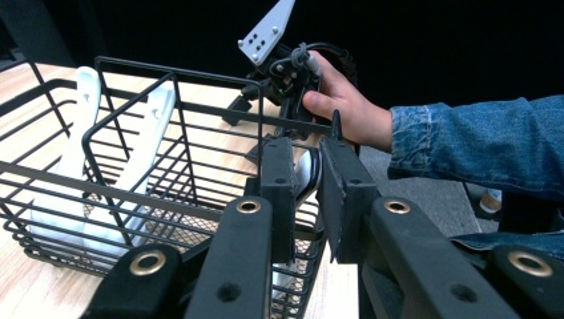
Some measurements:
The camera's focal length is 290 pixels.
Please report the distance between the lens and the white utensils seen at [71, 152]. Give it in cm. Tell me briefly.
Roughly 19.2 centimetres.
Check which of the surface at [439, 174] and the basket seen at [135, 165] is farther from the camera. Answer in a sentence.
It's the surface at [439, 174].
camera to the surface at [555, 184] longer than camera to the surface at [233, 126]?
Nope
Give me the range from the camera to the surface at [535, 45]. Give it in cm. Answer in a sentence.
It's about 75.4 centimetres away.
